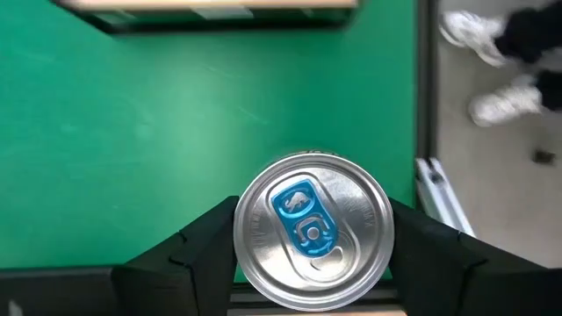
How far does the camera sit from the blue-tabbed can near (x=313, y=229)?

9.2cm.

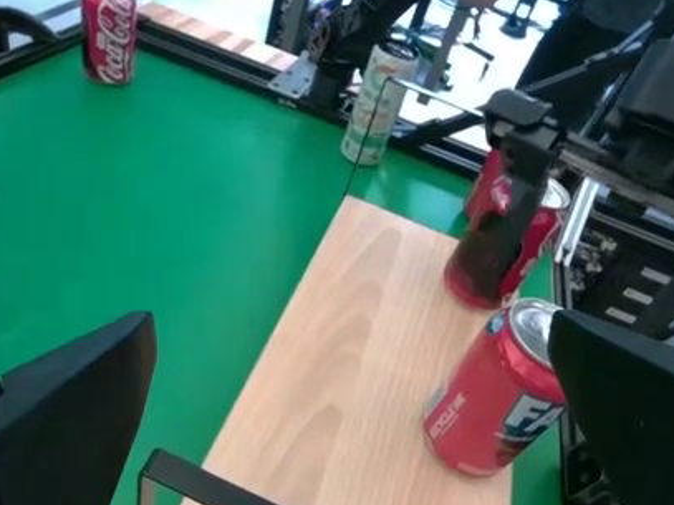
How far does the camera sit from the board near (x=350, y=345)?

42.2cm.

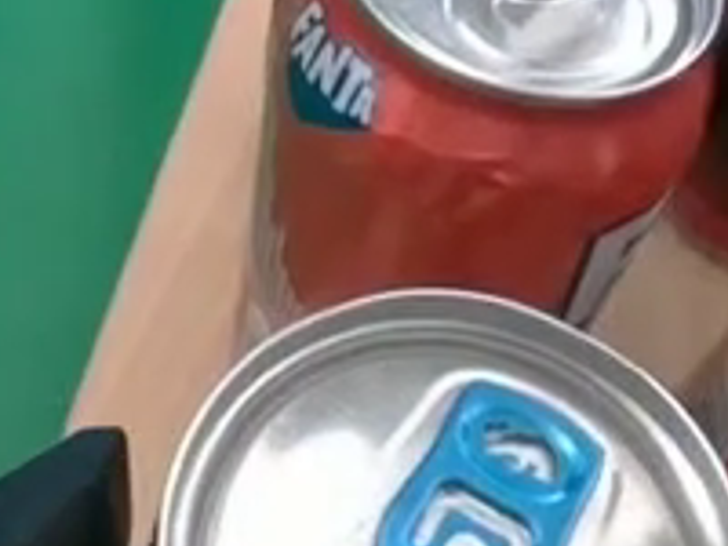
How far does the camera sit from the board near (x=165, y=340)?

26.1cm.

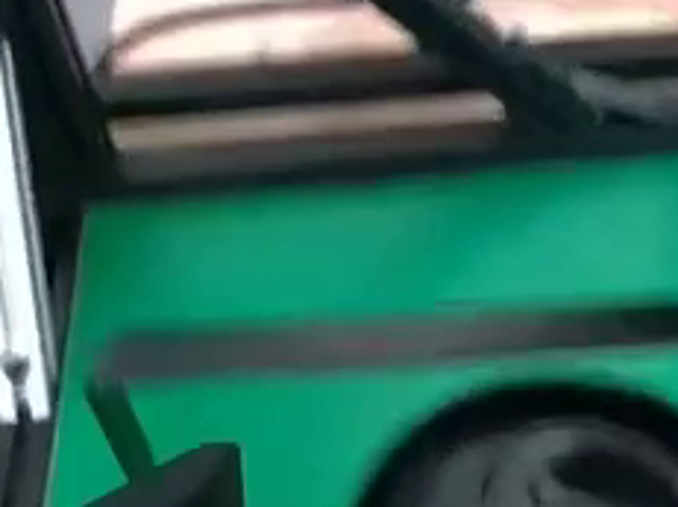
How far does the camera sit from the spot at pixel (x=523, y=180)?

43.5cm.

